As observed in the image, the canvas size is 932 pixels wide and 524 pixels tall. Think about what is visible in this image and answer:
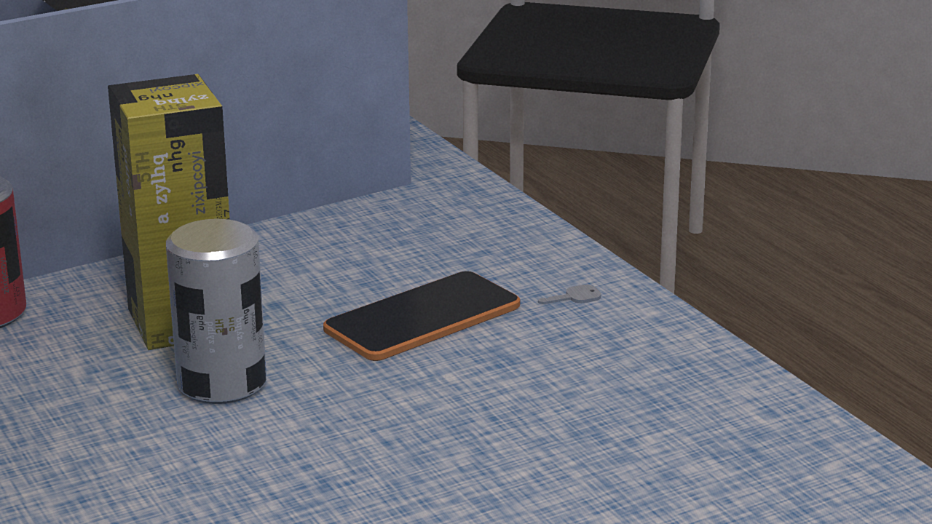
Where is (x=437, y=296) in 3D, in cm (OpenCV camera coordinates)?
(-2.2, 2.8, 152.7)

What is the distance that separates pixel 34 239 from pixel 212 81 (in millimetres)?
199

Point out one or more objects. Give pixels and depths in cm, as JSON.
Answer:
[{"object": "can", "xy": [216, 310], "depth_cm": 135.2}, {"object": "phone", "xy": [420, 315], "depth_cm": 149.7}]

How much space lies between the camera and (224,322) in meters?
1.357

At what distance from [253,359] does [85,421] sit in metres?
0.128

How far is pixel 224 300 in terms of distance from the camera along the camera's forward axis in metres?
1.350

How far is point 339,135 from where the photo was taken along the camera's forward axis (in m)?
1.694

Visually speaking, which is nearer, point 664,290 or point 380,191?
point 664,290

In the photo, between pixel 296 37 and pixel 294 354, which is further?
pixel 296 37

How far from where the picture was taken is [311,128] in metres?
1.676

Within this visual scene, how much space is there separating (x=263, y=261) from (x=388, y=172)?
0.604 ft

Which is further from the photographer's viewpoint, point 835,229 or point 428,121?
point 428,121

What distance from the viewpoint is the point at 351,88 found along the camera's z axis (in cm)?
168.3

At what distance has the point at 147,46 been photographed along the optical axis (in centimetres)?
156.2

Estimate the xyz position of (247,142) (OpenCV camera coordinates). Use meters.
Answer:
(-0.189, -0.104, 1.646)

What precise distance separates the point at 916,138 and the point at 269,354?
2.920 meters

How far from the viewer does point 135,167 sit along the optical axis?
1.399 meters

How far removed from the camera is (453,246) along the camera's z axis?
1632mm
